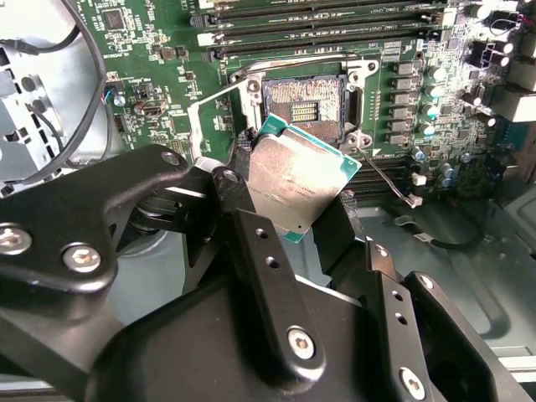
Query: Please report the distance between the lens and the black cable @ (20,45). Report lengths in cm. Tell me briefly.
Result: 22.3 cm from the camera.
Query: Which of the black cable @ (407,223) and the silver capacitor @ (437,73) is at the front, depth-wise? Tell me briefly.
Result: The silver capacitor is in front.
